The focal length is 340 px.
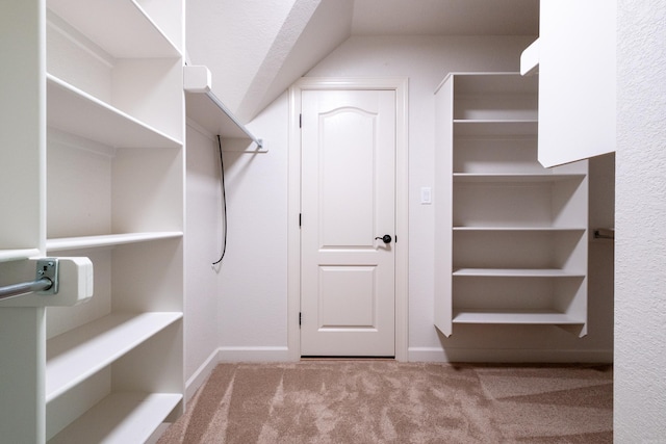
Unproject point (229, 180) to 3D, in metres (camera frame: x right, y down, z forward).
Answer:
(-0.78, -0.31, 2.54)

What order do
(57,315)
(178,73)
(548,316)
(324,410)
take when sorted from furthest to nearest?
(548,316)
(324,410)
(178,73)
(57,315)

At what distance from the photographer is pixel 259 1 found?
6.00 feet

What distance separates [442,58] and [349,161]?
1044mm

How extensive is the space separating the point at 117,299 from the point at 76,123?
0.68 meters

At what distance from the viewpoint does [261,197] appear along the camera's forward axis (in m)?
2.55

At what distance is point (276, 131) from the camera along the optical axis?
2543mm

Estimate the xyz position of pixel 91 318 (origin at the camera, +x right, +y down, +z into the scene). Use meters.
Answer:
(-0.86, 0.35, 1.21)

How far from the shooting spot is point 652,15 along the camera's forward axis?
0.68m

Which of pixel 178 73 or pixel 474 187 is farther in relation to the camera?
pixel 474 187

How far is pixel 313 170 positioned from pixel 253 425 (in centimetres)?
167

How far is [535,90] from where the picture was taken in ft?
7.97

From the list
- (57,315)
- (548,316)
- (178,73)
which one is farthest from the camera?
(548,316)

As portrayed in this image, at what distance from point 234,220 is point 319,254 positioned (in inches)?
27.1

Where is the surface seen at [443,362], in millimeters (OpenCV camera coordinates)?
(826, 1047, 2525)

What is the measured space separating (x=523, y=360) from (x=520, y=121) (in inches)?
67.7

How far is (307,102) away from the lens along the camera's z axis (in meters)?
2.55

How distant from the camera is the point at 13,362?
2.13 feet

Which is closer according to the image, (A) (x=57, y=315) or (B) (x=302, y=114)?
(A) (x=57, y=315)

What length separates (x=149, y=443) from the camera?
1.55 m

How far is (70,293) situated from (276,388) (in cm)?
172

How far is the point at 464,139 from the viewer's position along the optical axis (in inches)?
98.6

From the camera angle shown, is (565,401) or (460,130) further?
(460,130)
